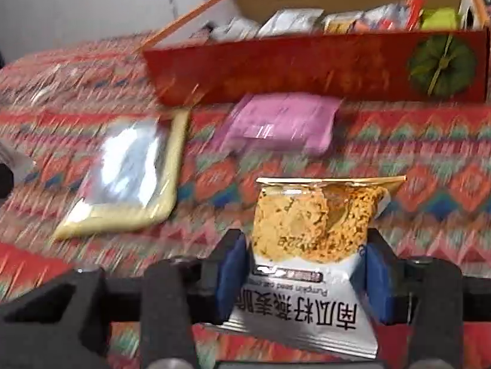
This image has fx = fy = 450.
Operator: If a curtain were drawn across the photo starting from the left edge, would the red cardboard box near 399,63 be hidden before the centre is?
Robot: no
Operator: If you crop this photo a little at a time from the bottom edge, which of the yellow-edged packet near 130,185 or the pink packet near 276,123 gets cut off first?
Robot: the yellow-edged packet
